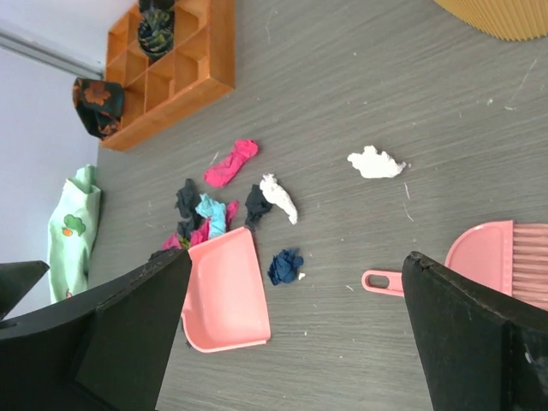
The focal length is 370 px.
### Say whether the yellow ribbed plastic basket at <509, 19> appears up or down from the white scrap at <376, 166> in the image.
Up.

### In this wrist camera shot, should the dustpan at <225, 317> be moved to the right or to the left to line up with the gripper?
Right.

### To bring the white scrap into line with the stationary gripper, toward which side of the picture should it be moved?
Left.

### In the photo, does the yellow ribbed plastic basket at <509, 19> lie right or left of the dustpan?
Right.

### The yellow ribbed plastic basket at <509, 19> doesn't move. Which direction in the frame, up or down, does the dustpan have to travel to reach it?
Up.

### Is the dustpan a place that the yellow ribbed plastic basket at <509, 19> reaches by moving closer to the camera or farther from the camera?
Farther.

